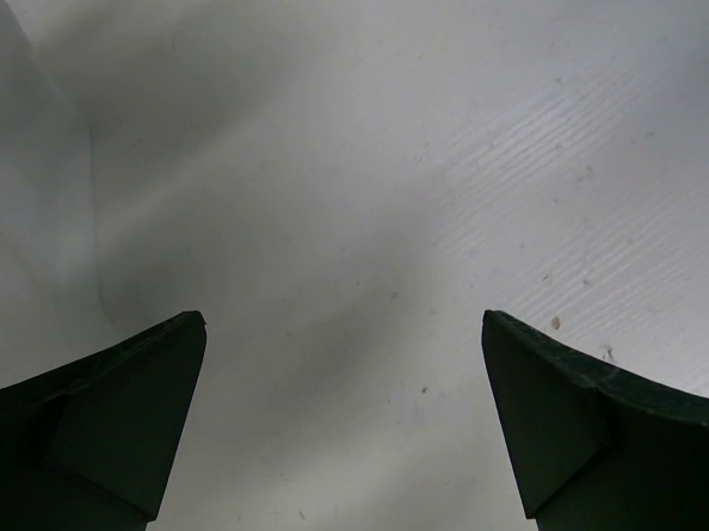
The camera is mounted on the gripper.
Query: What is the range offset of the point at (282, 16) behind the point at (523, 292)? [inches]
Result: 2.0 inches.
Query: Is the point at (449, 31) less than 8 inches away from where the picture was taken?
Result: No.
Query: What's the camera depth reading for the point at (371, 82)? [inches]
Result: 10.2 inches.
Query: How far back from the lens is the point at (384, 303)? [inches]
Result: 9.3 inches.
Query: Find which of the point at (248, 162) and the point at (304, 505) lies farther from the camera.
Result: The point at (248, 162).
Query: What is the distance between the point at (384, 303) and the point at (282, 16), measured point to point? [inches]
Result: 7.1 inches.
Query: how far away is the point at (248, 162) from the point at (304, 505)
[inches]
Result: 7.2 inches.
